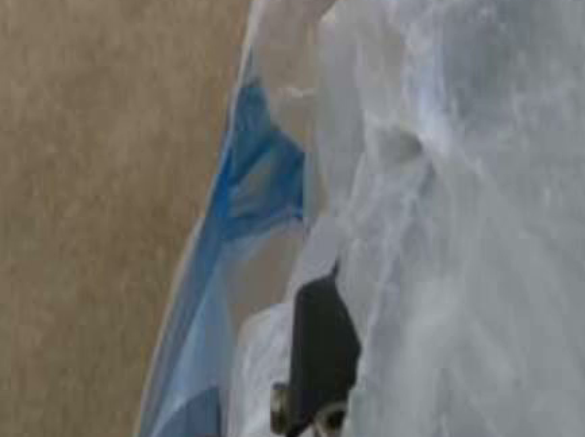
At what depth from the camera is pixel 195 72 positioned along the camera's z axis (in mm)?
606

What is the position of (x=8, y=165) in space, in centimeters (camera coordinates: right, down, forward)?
(-22.8, -3.2, 55.3)

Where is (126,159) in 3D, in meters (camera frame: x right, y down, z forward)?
(-0.135, -0.036, 0.560)

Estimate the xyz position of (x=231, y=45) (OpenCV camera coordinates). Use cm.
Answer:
(-5.4, -12.0, 62.3)

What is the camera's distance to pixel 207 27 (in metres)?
0.629

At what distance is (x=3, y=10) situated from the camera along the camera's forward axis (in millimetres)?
627

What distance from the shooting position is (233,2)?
0.645 meters

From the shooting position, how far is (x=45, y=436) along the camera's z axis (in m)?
0.457

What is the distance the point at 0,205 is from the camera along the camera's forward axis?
1.759 feet

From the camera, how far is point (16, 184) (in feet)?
1.791

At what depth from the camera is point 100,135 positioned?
1.870 feet

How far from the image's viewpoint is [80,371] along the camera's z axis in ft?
1.571
